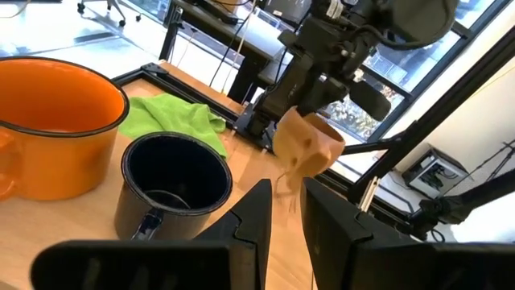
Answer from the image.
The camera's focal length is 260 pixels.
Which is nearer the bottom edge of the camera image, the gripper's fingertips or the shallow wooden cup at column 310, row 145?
The gripper's fingertips.
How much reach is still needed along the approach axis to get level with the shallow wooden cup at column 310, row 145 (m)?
Approx. 0.26 meters.
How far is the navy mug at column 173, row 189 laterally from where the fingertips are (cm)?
12 centimeters left.
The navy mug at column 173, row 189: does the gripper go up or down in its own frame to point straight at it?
Down.
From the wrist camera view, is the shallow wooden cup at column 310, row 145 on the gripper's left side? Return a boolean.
false
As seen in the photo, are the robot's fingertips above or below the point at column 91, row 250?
Above.
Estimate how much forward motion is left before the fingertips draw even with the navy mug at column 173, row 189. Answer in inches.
7 inches forward.
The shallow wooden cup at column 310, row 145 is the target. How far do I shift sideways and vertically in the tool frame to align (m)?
0.06 meters right and 0.07 meters down.
